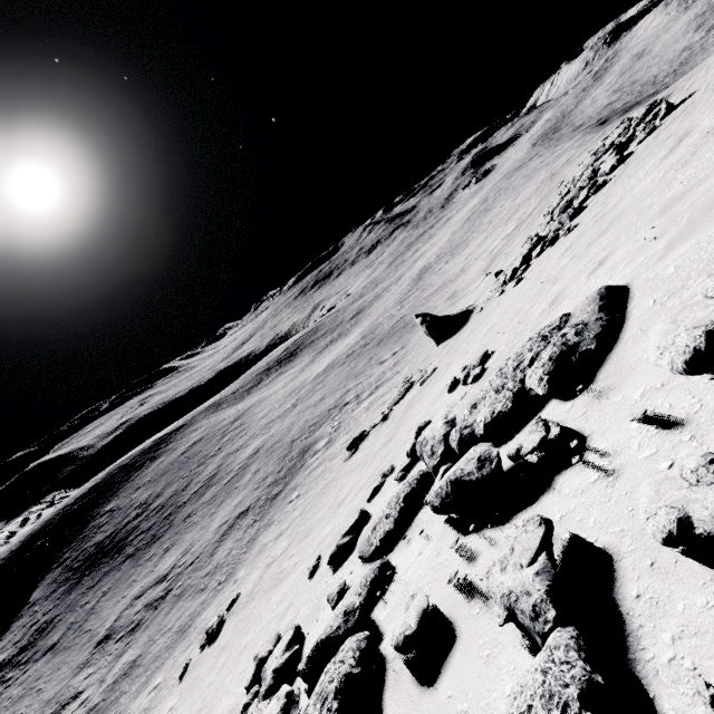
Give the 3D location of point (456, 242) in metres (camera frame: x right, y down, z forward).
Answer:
(13.81, -15.82, 49.38)

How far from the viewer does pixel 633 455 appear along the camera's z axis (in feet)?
8.37

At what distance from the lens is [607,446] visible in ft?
9.38

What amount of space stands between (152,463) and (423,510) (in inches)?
2153

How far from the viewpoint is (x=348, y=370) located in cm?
3116

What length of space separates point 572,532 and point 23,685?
37633 millimetres

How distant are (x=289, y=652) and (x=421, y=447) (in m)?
3.91

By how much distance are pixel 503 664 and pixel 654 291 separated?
398cm

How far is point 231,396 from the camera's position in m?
64.2

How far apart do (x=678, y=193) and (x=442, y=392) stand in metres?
7.07

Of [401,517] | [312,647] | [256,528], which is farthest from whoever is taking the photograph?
[256,528]

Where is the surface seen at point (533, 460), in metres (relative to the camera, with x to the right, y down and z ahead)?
(1.85, 1.08, 3.73)

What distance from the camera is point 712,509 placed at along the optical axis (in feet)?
5.34

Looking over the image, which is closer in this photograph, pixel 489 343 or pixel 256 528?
pixel 489 343

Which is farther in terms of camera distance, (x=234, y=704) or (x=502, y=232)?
(x=502, y=232)

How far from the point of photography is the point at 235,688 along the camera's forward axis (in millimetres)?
7898

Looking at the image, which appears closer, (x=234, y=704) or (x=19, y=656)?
(x=234, y=704)

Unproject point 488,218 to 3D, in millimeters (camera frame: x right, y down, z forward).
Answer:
(16810, -17812, 45781)

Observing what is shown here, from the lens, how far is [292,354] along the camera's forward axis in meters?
68.2

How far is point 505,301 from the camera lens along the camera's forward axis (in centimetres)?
1298

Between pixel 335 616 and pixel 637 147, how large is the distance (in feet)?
57.5

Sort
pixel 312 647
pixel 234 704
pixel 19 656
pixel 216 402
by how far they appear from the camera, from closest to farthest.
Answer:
1. pixel 312 647
2. pixel 234 704
3. pixel 19 656
4. pixel 216 402

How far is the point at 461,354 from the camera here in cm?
1319
